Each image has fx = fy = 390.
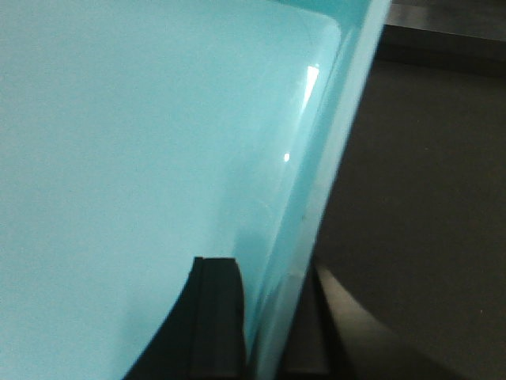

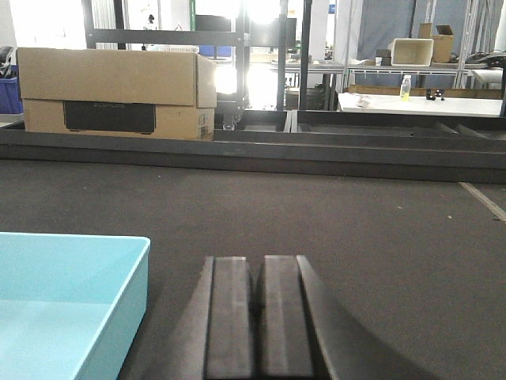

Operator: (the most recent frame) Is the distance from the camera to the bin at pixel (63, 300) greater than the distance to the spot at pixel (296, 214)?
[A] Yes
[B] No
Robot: B
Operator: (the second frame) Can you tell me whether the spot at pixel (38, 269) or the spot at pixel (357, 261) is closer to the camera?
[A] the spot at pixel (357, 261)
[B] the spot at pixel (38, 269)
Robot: B
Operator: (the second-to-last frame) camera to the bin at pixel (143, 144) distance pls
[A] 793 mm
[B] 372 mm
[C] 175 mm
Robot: C
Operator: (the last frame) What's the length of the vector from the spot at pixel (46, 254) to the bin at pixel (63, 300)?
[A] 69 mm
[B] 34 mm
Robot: A
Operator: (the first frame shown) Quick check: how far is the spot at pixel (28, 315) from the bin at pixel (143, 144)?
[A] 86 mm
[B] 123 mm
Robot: A
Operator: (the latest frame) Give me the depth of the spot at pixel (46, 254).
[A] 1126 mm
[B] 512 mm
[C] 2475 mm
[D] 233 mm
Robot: B
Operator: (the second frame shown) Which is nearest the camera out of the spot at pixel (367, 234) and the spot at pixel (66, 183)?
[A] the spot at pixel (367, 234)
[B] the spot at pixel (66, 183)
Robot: A
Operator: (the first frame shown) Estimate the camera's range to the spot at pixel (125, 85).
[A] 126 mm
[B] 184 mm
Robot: B
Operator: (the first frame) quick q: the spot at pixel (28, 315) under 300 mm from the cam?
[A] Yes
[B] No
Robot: A
